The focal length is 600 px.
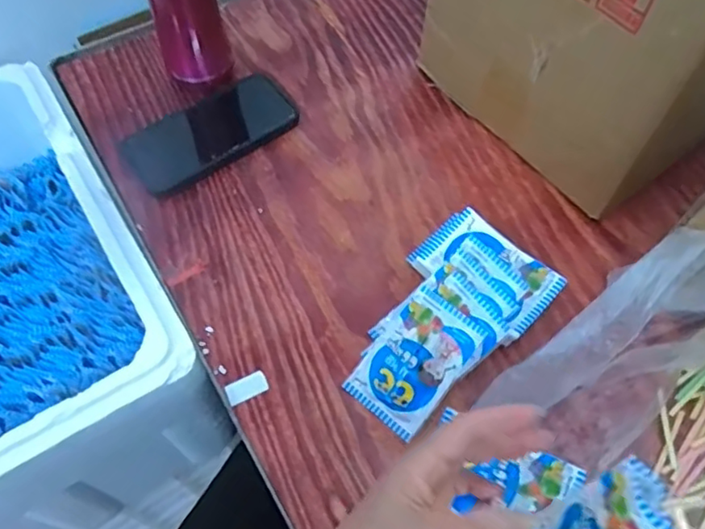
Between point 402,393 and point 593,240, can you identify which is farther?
point 593,240

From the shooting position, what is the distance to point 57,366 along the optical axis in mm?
593

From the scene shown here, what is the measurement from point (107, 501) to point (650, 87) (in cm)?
59.7

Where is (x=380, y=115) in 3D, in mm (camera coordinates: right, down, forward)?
(29, -154, 620)

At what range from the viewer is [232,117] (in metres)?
0.637

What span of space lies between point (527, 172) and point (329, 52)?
25.9 centimetres

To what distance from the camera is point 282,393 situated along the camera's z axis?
48.1 cm

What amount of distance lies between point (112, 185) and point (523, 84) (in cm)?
39.7

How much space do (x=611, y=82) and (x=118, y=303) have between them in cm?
50.4

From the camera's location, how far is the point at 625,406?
45.2 centimetres

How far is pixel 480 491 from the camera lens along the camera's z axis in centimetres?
39.1

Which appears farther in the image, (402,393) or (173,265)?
(173,265)

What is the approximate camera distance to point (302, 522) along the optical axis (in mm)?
435

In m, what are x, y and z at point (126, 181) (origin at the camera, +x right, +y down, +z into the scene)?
(-0.222, -0.082, 0.588)

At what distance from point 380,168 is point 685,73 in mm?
274

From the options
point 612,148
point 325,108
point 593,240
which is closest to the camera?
point 612,148

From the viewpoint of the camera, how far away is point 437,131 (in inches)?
24.12

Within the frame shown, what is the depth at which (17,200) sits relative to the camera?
0.699 meters

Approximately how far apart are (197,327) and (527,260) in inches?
11.19

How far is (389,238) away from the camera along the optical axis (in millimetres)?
547

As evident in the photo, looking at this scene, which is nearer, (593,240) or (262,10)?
(593,240)

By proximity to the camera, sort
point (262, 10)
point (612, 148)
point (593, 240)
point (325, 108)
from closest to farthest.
1. point (612, 148)
2. point (593, 240)
3. point (325, 108)
4. point (262, 10)

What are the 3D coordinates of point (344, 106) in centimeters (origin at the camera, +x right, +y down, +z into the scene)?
(-0.8, -16.5, 62.7)
